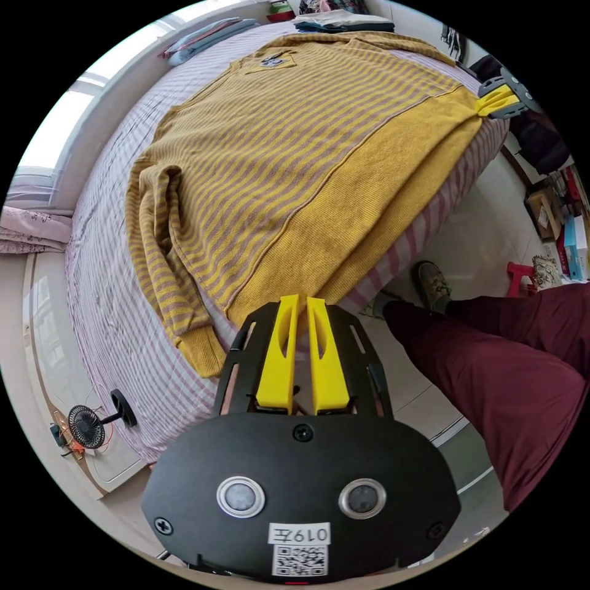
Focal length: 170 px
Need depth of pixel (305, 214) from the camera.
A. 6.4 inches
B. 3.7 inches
A. 6.4 inches
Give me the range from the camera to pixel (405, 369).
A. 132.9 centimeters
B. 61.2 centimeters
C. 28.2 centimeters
B. 61.2 centimeters
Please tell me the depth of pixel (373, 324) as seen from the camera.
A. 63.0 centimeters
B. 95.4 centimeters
A. 63.0 centimeters
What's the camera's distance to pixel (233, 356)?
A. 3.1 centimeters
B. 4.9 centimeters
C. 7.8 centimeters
C. 7.8 centimeters
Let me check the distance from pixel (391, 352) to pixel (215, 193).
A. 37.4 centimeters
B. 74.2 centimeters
B. 74.2 centimeters
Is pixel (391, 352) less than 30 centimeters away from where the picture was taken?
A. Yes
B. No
B. No
